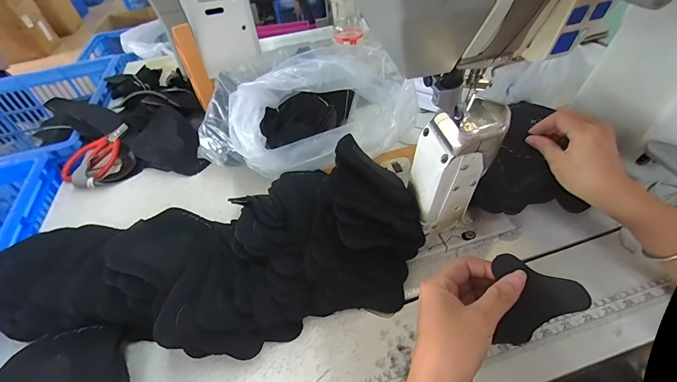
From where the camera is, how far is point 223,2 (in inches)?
29.11

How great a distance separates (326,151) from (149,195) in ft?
1.009

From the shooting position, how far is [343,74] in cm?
51.9

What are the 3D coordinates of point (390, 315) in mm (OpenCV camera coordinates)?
(59, 142, 376)

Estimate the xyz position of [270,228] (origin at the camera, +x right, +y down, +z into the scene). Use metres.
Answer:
(-0.076, 0.042, 0.369)

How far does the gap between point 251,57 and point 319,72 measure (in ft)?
1.203

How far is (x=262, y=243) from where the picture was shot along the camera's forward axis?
356 mm

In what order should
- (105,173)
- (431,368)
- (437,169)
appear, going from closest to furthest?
(431,368) → (437,169) → (105,173)

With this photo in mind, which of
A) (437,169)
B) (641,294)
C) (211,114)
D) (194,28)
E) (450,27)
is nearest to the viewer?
(450,27)

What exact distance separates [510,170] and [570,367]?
0.218 metres

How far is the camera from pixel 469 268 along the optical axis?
0.927ft

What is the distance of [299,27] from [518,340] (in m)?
1.238

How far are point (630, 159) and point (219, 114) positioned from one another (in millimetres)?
589

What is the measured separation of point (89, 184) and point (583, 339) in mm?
734

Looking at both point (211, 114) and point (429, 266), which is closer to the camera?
point (429, 266)

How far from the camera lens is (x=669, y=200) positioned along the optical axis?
0.457m

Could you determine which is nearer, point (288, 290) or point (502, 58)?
point (502, 58)

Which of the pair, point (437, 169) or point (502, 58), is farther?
point (437, 169)

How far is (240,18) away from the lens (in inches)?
29.83

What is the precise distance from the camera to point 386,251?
37.0 centimetres

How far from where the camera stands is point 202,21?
74.1cm

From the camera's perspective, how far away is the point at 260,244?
0.355 meters

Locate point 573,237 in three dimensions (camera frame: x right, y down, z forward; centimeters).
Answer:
(31.0, 6.1, 43.3)
